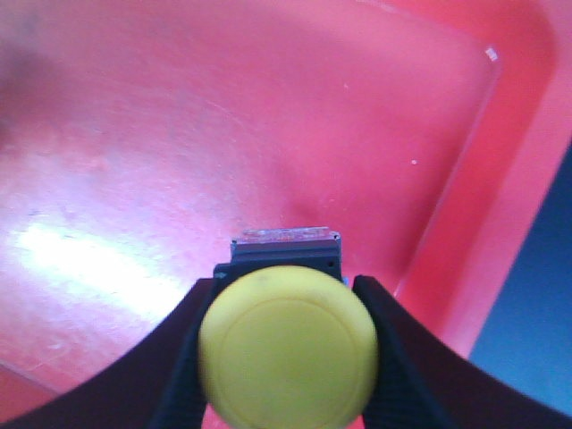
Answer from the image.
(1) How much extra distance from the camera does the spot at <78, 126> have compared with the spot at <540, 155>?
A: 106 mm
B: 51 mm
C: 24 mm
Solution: B
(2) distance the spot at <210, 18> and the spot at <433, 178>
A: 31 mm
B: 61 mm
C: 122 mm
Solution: C
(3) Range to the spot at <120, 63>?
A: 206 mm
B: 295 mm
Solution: A
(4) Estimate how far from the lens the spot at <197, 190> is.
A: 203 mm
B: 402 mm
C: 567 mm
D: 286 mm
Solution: A
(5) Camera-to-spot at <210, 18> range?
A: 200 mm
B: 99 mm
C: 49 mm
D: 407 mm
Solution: A
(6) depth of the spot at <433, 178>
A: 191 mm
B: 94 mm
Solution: A
